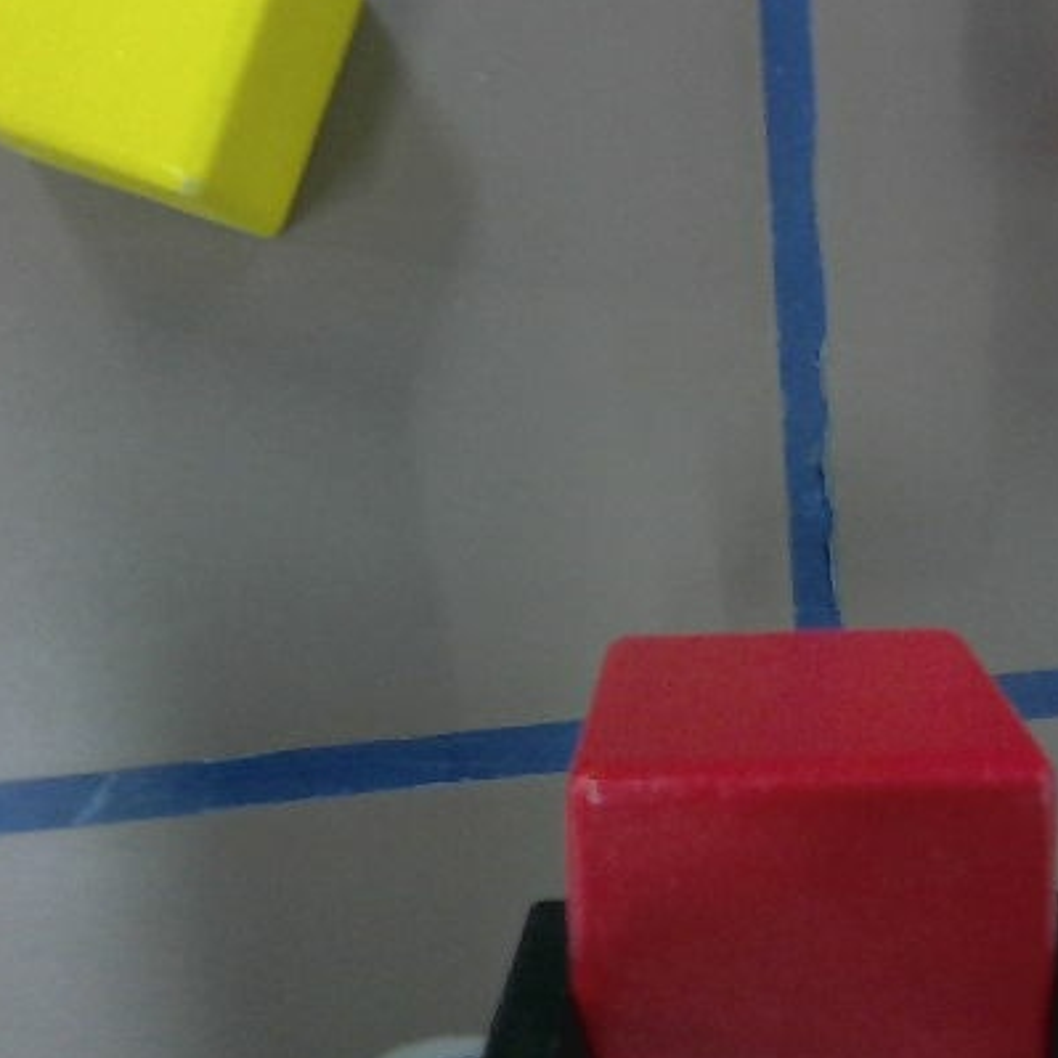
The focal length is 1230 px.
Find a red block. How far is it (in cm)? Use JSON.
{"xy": [812, 833], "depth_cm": 12.6}
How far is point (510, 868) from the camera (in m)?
0.24
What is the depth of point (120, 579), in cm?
23.0
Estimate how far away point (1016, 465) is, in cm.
24.3
